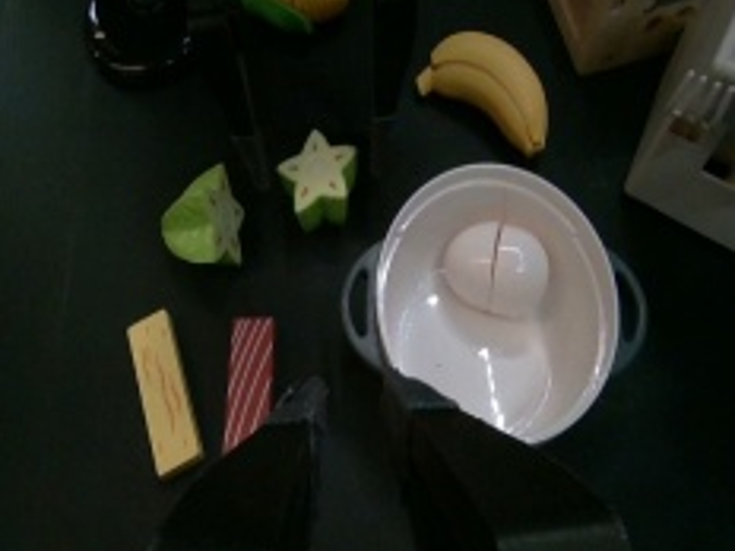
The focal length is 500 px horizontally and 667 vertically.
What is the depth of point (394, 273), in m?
0.269
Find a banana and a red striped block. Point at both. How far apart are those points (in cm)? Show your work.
Banana: at (483, 71), depth ≈ 31.2 cm
Red striped block: at (251, 337), depth ≈ 28.4 cm
Offset across the image ≈ 18.9 cm
Depth offset = 31.2 - 28.4 = 2.8 cm
Total distance = √(offset across the image² + depth offset²) = √(18.9² + 2.8²) = 19.1 cm
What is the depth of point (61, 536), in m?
0.268
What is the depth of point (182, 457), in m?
0.266
